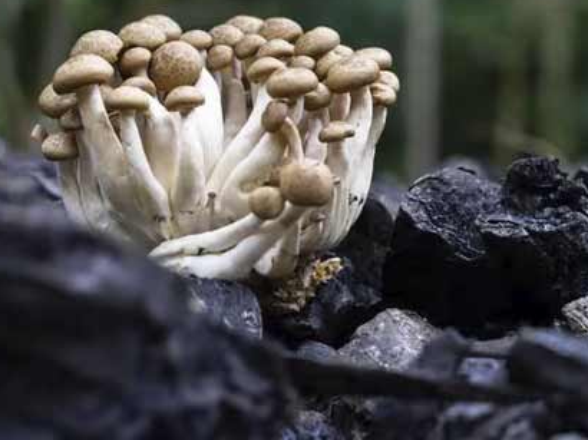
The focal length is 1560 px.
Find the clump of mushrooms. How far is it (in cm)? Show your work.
Pixel: (218, 141)
Opposite edges: (32, 135), (376, 141)
Apparent size = sqrt((376 - 32)^2 + (141 - 135)^2) = 344 px
Real size: about 10.5 cm
Depth = focal length * real size / apparent size = 1560 * 10.5 / 344 = 47.6 cm
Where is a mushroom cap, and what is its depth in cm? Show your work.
Pixel: (82, 73)
Opposite edges: (53, 80), (112, 66)
Apparent size = sqrt((112 - 53)^2 + (80 - 66)^2) = 61 px
Real size: about 1.8 cm
Depth = focal length * real size / apparent size = 1560 * 1.8 / 61 = 46.0 cm
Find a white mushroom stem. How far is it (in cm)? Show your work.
Pixel: (240, 252)
Opposite edges: (179, 273), (307, 208)
Apparent size = sqrt((307 - 179)^2 + (273 - 208)^2) = 144 px
Real size: about 4.2 cm
Depth = focal length * real size / apparent size = 1560 * 4.2 / 144 = 45.5 cm
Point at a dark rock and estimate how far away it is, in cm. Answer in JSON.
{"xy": [499, 245], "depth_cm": 48.1}
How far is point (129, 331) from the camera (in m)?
0.362
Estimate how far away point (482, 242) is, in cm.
49.2
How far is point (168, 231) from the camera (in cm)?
47.7
